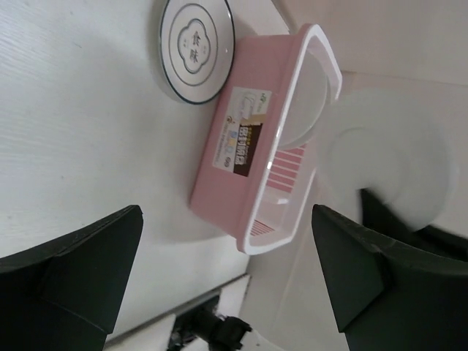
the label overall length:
14.7cm
